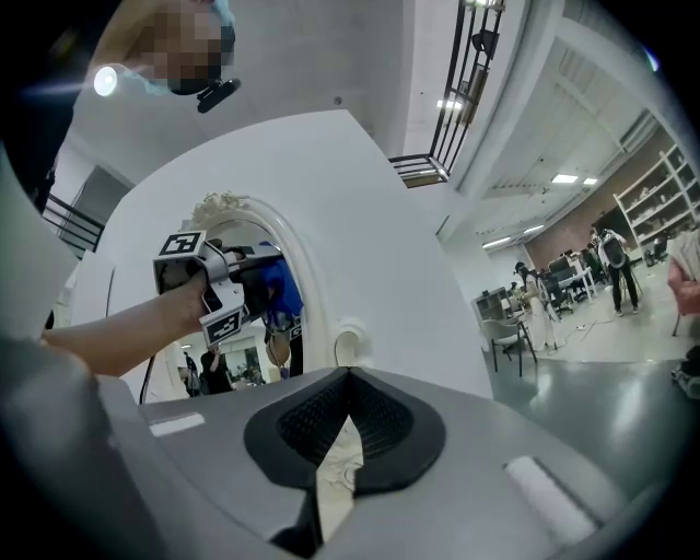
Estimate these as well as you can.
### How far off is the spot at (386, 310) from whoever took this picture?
27.6 centimetres.

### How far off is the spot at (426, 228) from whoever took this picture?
32.2 centimetres.

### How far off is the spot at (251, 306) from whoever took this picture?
22.7 centimetres.

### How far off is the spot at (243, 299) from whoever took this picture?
19.2 centimetres.

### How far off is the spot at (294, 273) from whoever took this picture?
26.6 centimetres.

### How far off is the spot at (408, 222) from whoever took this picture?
32.8 centimetres.

